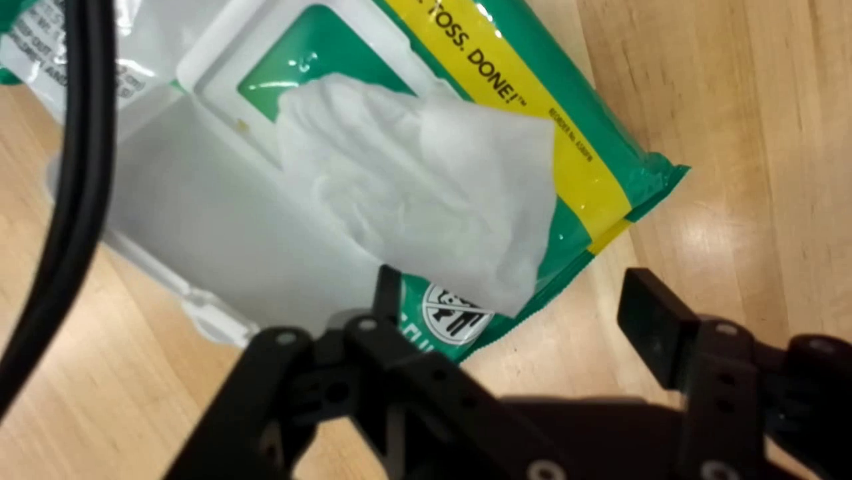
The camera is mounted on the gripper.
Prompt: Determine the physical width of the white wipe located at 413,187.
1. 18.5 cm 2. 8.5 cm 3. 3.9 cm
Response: 2. 8.5 cm

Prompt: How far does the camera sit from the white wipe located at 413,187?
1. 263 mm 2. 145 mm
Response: 2. 145 mm

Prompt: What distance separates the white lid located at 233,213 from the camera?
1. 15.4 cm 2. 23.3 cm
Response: 1. 15.4 cm

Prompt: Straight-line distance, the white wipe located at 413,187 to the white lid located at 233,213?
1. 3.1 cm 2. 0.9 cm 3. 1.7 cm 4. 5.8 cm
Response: 4. 5.8 cm

